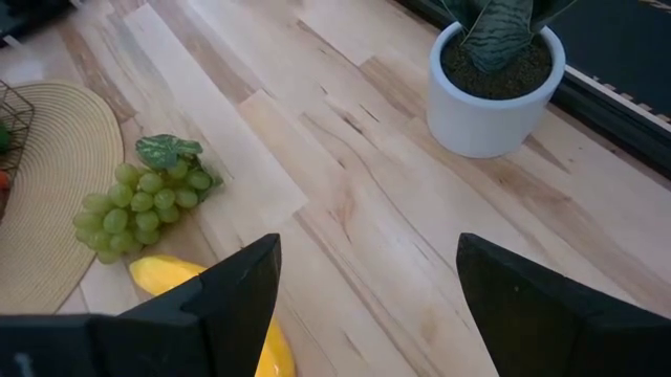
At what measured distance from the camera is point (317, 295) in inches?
10.85

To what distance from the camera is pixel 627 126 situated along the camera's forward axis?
0.272m

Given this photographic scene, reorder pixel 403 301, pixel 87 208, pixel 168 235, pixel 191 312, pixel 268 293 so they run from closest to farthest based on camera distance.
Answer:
pixel 191 312 < pixel 268 293 < pixel 403 301 < pixel 87 208 < pixel 168 235

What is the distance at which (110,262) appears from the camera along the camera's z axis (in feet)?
0.983

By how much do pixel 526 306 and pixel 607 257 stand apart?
0.780ft

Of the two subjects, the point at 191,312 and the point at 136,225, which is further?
the point at 136,225

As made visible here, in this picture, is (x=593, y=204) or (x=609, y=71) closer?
(x=593, y=204)

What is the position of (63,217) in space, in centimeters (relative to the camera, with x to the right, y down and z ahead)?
(-29.0, 2.7, 35.4)

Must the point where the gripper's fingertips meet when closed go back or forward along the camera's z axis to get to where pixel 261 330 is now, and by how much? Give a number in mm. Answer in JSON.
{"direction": "back", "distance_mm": 21}

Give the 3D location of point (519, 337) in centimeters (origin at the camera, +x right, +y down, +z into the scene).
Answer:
(4.0, 3.3, 7.5)

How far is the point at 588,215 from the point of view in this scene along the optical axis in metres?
0.263

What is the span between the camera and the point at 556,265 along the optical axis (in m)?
0.253

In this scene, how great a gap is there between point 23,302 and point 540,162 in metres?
0.488

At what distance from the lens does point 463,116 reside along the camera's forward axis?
0.840ft

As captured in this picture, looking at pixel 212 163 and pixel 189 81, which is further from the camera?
pixel 189 81

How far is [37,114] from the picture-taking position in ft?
1.403

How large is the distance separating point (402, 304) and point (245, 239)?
147mm

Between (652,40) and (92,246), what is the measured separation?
534mm

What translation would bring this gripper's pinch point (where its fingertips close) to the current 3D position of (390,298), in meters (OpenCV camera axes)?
(0.029, 0.065, 0.155)

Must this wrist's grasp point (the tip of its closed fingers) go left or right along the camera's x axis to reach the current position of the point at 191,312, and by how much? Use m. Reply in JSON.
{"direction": "left", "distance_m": 0.036}

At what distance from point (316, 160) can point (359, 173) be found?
45mm

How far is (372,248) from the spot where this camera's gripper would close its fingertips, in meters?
0.177

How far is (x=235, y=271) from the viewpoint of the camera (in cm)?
7.7

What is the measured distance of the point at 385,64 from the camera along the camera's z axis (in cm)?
36.1

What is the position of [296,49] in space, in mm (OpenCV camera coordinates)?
(-50, -165, 396)

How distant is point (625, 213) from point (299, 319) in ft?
0.872

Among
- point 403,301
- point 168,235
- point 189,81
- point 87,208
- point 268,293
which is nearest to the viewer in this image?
point 268,293
